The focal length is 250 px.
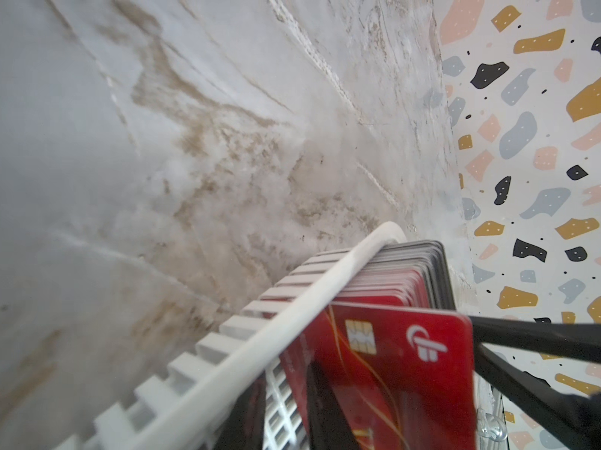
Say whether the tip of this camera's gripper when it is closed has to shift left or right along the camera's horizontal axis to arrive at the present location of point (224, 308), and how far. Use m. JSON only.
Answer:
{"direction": "left", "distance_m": 0.023}

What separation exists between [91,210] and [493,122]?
1.719 feet

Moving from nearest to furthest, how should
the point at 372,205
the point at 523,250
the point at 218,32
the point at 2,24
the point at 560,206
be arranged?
the point at 2,24
the point at 218,32
the point at 372,205
the point at 560,206
the point at 523,250

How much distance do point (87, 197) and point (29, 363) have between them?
0.04m

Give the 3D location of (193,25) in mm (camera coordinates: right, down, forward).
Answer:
(-40, -70, 95)

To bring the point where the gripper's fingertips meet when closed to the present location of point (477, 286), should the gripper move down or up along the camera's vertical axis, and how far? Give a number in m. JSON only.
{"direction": "down", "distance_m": 0.054}

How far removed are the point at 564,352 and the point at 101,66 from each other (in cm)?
18.3

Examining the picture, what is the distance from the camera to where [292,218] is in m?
0.12

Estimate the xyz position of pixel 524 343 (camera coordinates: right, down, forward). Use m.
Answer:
(0.090, 0.045, 0.106)

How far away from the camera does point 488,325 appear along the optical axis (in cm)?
11.2

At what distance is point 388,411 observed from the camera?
7.9 centimetres

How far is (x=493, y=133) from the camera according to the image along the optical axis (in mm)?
424

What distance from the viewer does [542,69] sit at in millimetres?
378

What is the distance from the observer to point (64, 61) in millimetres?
65

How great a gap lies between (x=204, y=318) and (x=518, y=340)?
0.407ft

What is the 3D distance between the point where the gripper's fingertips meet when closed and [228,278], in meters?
0.04

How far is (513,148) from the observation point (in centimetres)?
41.5

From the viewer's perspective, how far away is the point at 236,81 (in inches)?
4.20

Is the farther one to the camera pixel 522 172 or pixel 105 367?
pixel 522 172

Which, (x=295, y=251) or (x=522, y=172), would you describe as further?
(x=522, y=172)

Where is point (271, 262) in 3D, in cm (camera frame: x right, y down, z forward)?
(-1.3, 1.6, 11.1)

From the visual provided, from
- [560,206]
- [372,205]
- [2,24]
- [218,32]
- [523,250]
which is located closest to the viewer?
[2,24]

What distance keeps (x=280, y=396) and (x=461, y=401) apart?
2.58 inches

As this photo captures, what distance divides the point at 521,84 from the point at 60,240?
54.0 cm

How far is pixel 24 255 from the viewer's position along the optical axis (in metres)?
0.06

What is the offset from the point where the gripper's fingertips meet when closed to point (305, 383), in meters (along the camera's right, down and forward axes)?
(0.007, 0.004, 0.004)

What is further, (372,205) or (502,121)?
(502,121)
